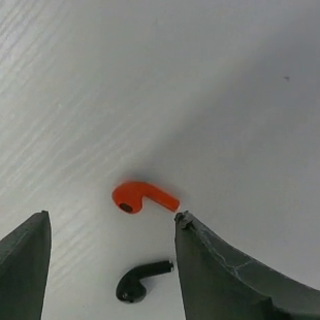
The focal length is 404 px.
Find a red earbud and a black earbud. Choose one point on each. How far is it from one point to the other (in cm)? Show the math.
Red earbud: at (132, 193), depth ≈ 19.0 cm
Black earbud: at (131, 285), depth ≈ 20.3 cm
Difference in the image plane ≈ 4.7 cm
Depth difference = 20.3 - 19.0 = 1.3 cm
Distance = √(difference in the image plane² + depth difference²) = √(4.7² + 1.3²) = 4.9 cm
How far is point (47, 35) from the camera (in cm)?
17.8
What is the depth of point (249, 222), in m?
0.197
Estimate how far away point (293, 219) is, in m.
0.195
